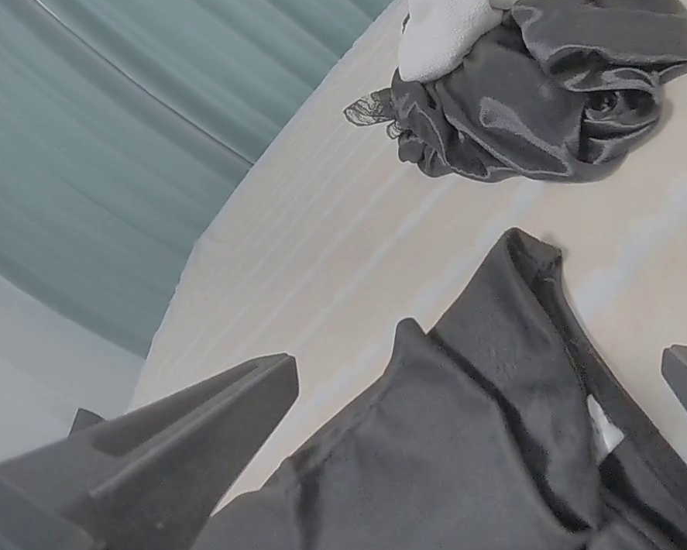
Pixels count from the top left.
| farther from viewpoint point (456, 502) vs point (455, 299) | Point (455, 299) |
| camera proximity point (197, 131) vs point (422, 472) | Point (422, 472) |
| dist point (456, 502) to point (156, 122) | 181.7 cm |
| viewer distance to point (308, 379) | 33.0 cm |
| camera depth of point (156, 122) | 160.8 cm |
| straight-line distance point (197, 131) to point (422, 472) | 172.8 cm |
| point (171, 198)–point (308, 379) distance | 175.3 cm |
